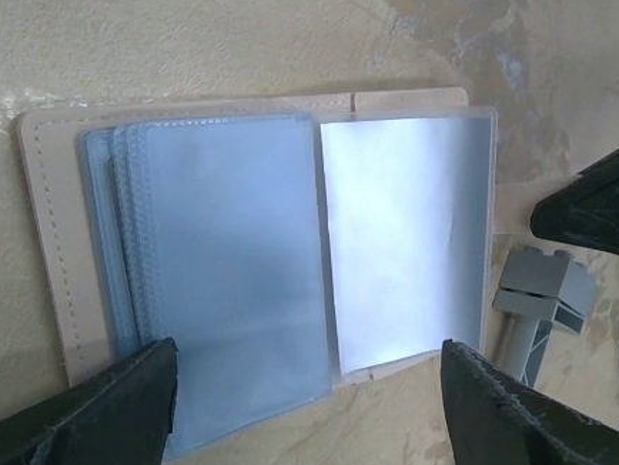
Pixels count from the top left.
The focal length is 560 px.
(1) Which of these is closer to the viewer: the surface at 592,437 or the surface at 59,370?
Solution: The surface at 592,437.
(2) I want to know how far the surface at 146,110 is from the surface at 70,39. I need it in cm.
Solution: 2.4 cm.
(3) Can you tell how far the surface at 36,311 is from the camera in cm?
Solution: 14.2 cm.
